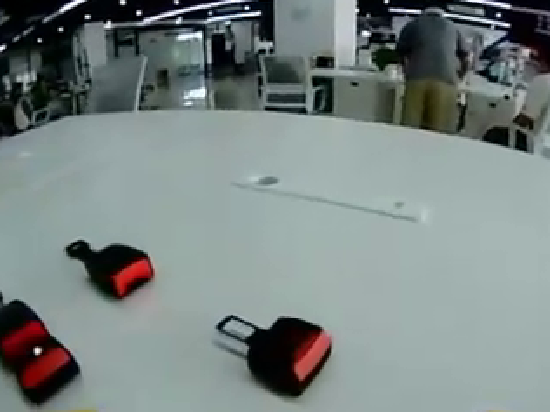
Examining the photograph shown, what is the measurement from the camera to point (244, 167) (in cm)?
68.4

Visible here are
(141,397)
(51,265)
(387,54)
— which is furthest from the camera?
(387,54)

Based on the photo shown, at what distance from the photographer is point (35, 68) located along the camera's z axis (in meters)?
4.92

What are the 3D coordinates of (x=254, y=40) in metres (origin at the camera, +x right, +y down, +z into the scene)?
(-0.331, -2.835, 5.821)

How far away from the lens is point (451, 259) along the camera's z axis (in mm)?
383

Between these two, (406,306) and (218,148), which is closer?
(406,306)

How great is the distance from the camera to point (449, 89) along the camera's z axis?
2.44 metres

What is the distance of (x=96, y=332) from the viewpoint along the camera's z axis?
0.29 meters

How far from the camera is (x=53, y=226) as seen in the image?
48.7cm

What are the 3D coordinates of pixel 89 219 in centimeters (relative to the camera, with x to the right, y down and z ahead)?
(-27.7, 1.4, 50.1)

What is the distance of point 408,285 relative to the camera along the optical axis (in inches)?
13.51

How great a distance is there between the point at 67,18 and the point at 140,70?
17.395 feet

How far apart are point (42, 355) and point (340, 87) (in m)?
3.36

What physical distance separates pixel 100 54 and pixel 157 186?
6018 millimetres

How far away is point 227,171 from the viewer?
2.175 ft

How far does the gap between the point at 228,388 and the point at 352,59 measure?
5.60 metres

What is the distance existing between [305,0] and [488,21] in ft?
9.63

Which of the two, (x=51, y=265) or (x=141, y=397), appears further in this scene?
(x=51, y=265)

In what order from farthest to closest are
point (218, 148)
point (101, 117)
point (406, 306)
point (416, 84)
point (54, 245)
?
1. point (416, 84)
2. point (101, 117)
3. point (218, 148)
4. point (54, 245)
5. point (406, 306)

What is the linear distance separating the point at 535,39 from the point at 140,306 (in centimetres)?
344.4

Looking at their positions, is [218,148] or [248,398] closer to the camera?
[248,398]

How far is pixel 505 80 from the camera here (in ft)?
10.63

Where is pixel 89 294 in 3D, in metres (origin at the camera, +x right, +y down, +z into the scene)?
(-0.193, 0.087, 0.338)
